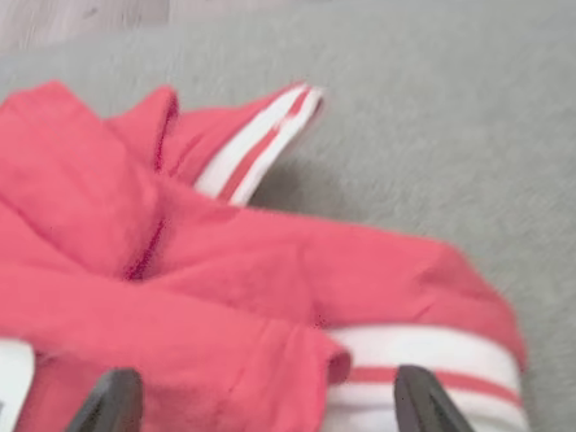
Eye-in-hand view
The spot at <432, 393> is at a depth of 92 mm.
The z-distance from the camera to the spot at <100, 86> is 287 mm.
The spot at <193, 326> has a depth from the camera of 110 mm.
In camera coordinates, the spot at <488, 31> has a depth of 276 mm.
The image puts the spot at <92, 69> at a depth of 303 mm.
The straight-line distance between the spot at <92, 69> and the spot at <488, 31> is 172 mm.
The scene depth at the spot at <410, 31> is 286 mm.
